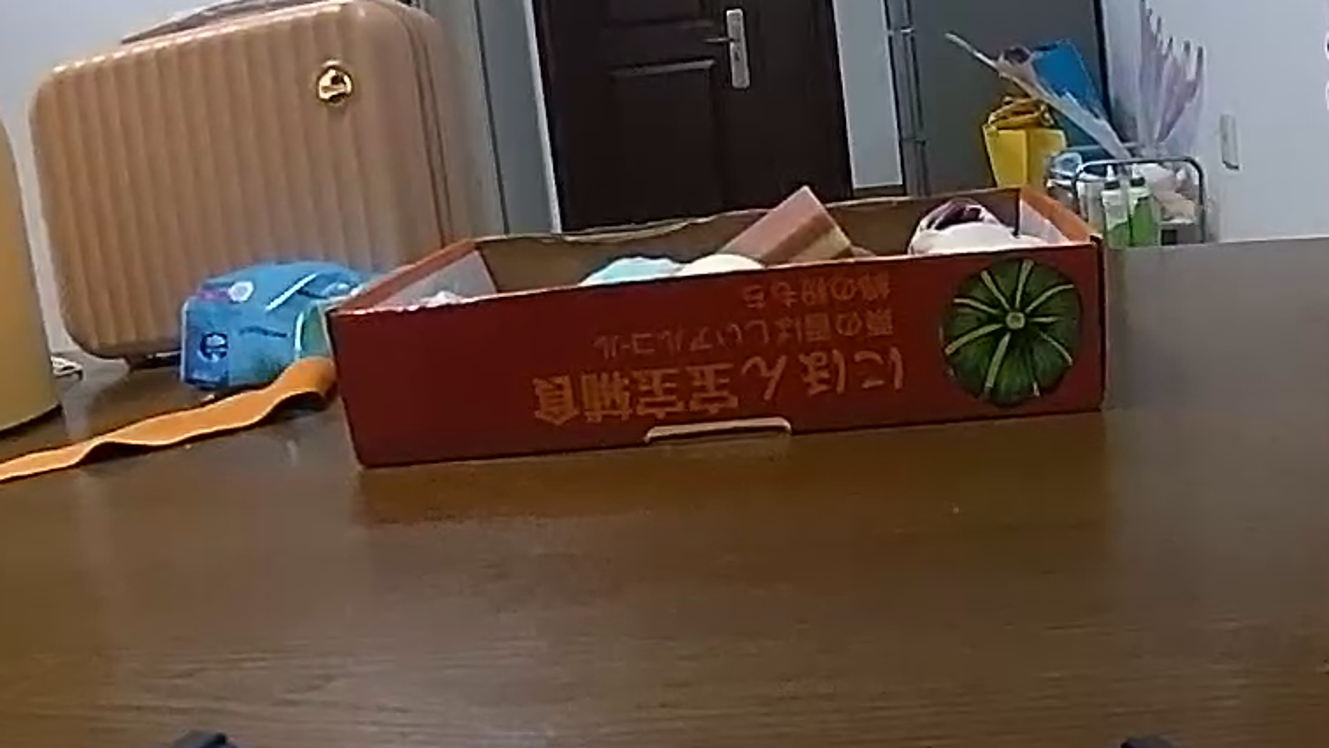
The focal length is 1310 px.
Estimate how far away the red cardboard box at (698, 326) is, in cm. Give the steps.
Real span ≈ 32.4 cm
Opposite edges: (335, 355), (1103, 294)
Apparent span = √((1103 − 335)² + (355 − 294)²) = 770 px
Distance from the camera = focal length × real span ÷ apparent span = 1310 × 32.4 ÷ 770 = 55.1 cm
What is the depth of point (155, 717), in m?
0.337
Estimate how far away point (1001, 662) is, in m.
0.318
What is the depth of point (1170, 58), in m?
2.335
